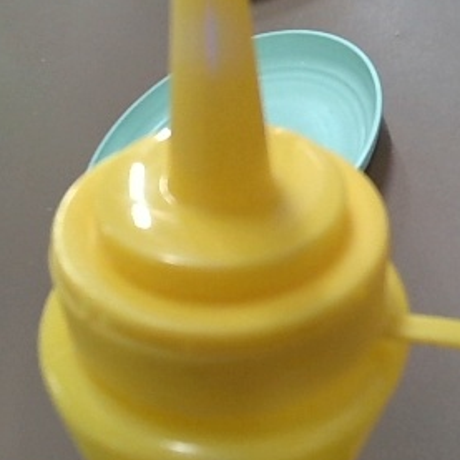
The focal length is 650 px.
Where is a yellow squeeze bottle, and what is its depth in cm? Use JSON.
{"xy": [221, 357], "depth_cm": 6.7}
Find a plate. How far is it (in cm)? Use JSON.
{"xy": [321, 92], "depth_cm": 40.7}
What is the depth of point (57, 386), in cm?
7.7
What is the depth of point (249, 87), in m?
0.067
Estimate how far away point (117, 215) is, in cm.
7.1
